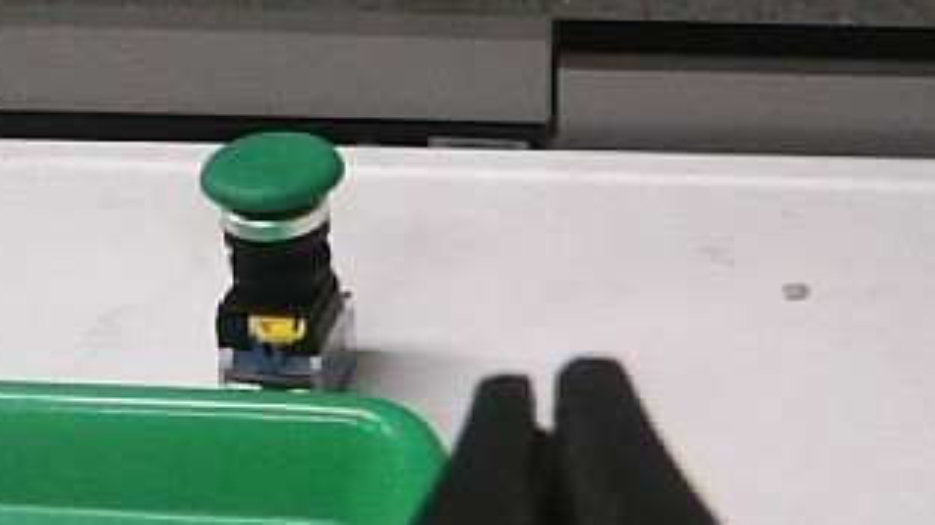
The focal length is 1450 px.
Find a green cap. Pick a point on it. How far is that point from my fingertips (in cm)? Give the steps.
Where the fingertips would meet: pixel (573, 479), depth ≈ 11.7 cm
Green cap: pixel (281, 172), depth ≈ 38.9 cm
Forward = object depth − fingertip depth = 38.9 − 11.7 = 27.2 cm
Right of the fingertips ≈ -7.1 cm
Down from the fingertips ≈ -0.7 cm
Total distance = √(forward² + right² + down²) = √(27.2² + (-7.1)² + (-0.7)²) = 28.1 cm
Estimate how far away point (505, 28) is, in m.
0.547
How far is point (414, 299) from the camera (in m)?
0.471
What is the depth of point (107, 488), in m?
0.379
